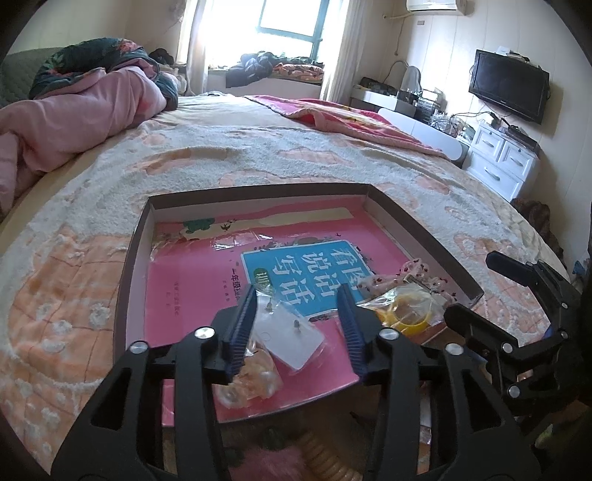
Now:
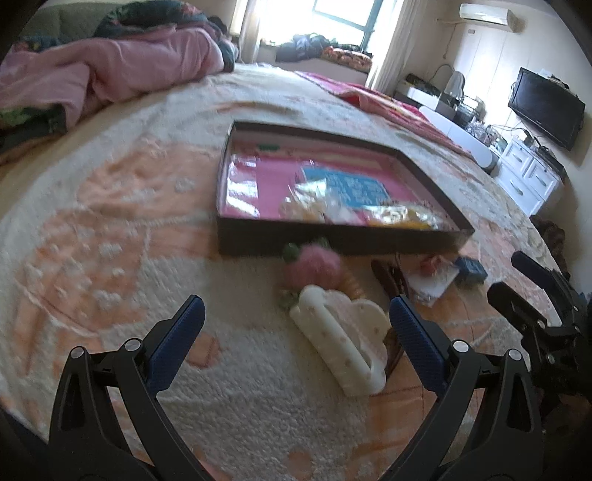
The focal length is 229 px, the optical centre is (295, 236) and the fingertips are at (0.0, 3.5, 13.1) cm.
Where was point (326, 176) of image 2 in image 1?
[277, 262]
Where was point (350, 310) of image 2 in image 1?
out of view
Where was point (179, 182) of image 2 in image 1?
[94, 311]
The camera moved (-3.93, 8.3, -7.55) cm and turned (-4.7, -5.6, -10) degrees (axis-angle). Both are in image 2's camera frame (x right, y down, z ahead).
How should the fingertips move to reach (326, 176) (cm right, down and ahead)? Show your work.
Same point in image 1: (277, 262)
Lens distortion: small
Corrected for the turn = (277, 262) rotated by (4.7, 5.6, 10) degrees = (297, 242)
Shift in y = 242 - 176 = 66 px
Pixels from centre = 242 - 236 = 6 px
Depth = (focal length * move down - pixels from centre * move ahead) / shift = (229 * 8.3 - 6 * (-7.55)) / 66 = (1900.7 - (-45.3)) / 66 = 1946 / 66 = 29.5 cm
Right of the camera ~ 4.2 cm
Down from the camera ~ -7.9 cm
Offset = (right, down, depth) - fingertips = (4.2, -7.9, 29.5) - (0.0, 3.5, 13.1) = (4.2, -11.4, 16.4) cm
Would closing now pinch that exact spot? no
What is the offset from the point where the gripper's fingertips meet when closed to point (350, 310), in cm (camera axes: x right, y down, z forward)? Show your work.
Same point in image 1: out of view, so can't triangulate
Estimated depth ~ 13.1 cm
Right of the camera ~ 3.3 cm
Down from the camera ~ 4.5 cm
Offset = (right, down, depth) - fingertips = (3.3, 4.5, 13.1) - (0.0, 3.5, 13.1) = (3.3, 1.0, 0.0) cm
Would closing now pinch that exact spot? maybe
